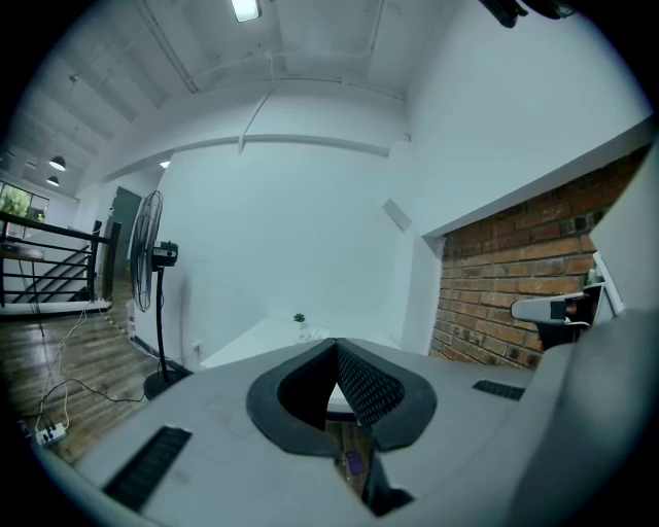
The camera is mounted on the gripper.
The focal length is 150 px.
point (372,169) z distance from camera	104.1 cm.
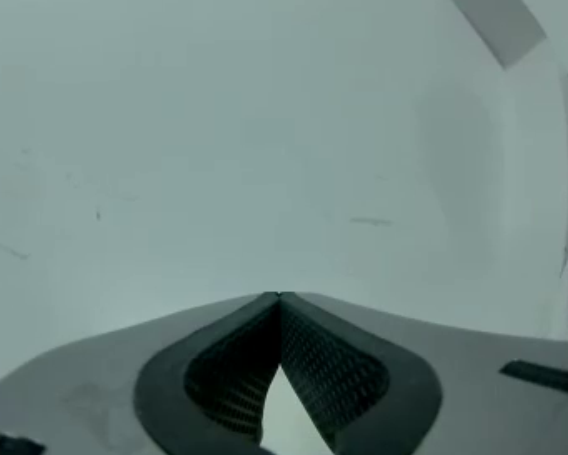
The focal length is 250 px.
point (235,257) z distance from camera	40.8 cm.
